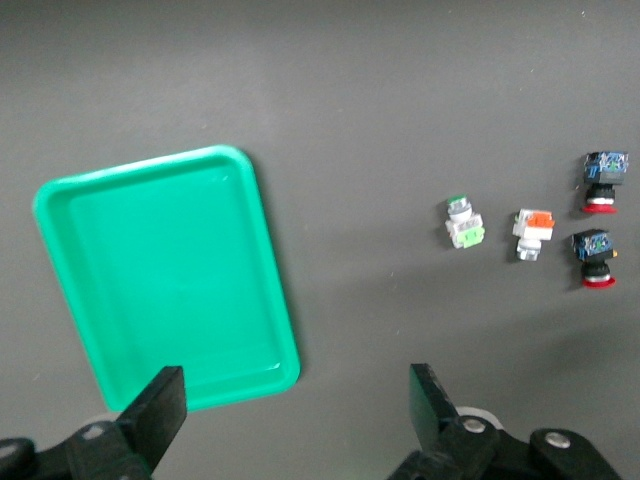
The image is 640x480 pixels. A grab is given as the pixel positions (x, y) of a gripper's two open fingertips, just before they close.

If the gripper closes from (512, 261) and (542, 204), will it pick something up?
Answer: Yes

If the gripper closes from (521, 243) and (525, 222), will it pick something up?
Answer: No

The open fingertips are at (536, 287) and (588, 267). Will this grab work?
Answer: No

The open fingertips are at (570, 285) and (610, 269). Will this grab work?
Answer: Yes

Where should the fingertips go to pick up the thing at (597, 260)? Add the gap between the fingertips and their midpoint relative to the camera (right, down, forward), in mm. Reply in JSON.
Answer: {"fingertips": [[559, 267], [613, 260]], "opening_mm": 76, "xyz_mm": [360, 27, 524]}

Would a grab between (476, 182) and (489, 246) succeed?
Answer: No

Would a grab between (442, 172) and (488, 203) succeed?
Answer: No

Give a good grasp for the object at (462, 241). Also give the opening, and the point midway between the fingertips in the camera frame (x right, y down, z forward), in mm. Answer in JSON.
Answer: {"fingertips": [[438, 226], [481, 212]], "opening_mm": 59, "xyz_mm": [178, -32, 503]}

